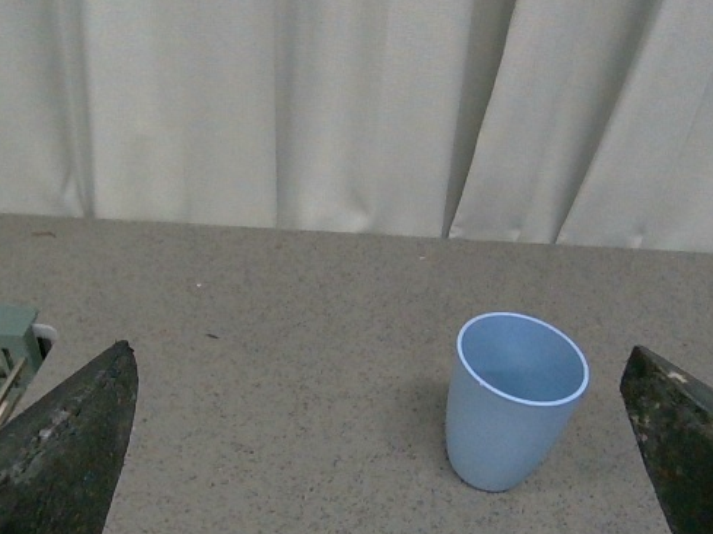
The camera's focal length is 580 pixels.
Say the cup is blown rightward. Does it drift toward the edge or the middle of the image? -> the edge
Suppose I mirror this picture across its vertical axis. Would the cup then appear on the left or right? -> left
